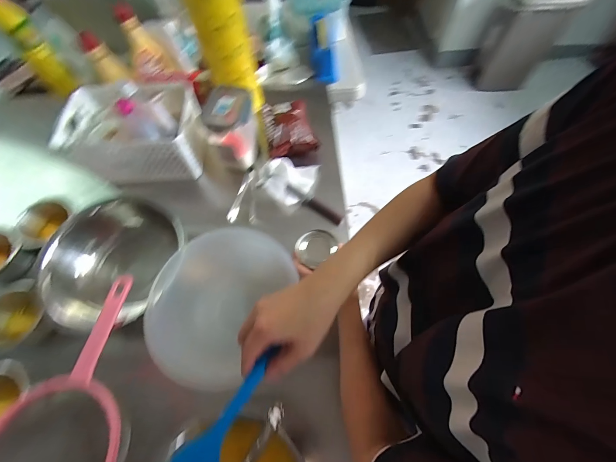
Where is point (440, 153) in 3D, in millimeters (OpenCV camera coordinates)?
(809, -475, 1654)

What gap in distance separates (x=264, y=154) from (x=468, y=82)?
1718mm

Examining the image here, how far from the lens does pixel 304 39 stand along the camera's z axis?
38.07 inches

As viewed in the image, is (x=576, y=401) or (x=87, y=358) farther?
(x=87, y=358)

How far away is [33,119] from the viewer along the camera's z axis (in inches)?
36.13

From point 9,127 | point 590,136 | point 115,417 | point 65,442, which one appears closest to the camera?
point 590,136

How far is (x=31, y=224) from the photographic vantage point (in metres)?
0.554

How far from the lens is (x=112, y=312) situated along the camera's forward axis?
44.6cm

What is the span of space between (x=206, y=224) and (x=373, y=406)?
648 mm

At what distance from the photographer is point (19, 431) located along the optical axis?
1.320 ft

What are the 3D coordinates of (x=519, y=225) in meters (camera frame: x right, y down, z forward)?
(0.158, -0.004, 0.202)

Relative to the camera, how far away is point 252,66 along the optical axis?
2.290 feet

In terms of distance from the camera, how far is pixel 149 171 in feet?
2.098

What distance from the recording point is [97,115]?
638 mm

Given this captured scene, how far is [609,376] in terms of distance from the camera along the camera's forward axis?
0.133 m

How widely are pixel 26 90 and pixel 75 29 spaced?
10.07 inches

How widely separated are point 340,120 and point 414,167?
0.526 metres

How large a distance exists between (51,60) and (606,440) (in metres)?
1.331

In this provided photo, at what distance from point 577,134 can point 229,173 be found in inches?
24.99

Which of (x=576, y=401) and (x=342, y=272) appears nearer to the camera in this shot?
(x=576, y=401)

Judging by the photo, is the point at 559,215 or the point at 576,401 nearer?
the point at 576,401

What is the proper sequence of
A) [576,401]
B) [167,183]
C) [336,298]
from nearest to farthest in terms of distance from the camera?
[576,401] → [336,298] → [167,183]

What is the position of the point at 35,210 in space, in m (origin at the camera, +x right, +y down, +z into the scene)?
(-0.561, -0.043, 0.557)
